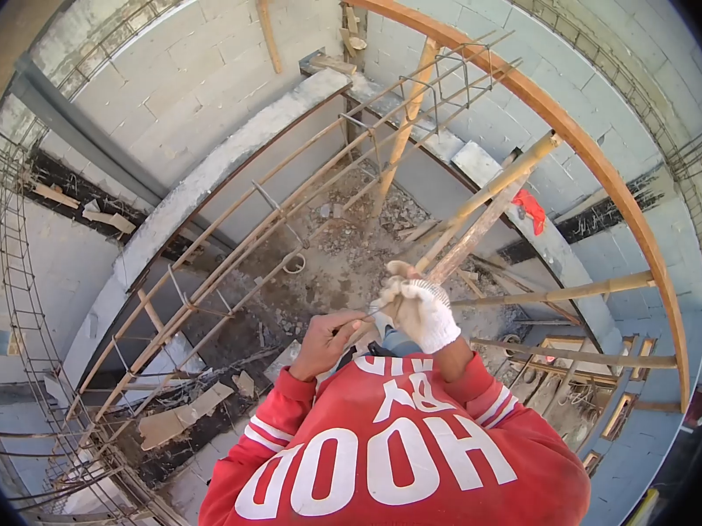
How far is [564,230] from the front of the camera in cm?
180.3

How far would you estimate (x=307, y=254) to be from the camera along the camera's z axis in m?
3.639

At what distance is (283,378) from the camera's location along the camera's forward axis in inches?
15.93

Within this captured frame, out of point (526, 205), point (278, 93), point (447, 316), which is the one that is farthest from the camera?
point (278, 93)

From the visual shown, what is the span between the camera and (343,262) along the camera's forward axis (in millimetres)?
3632

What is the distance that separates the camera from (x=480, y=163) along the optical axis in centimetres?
171.4

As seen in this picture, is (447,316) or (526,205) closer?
(447,316)

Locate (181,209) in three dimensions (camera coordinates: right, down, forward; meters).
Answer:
(-1.199, -0.369, 1.605)

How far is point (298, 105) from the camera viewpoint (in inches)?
69.87

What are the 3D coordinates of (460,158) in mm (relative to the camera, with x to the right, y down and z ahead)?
(795, -741, 1712)

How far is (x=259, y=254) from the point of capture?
11.225 feet

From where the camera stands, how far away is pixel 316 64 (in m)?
1.947

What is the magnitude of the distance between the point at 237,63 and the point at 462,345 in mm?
2102

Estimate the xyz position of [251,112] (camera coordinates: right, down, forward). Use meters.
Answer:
(-0.865, -1.315, 1.973)

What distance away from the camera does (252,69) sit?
1549 millimetres

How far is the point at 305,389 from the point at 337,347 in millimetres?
95

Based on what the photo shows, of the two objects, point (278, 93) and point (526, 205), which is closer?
point (526, 205)

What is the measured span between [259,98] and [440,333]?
228.7cm

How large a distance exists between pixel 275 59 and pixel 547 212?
262.0cm

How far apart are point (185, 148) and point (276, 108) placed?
80.1 cm

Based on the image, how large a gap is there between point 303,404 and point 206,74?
195.8cm

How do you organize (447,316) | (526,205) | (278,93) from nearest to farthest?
(447,316)
(526,205)
(278,93)
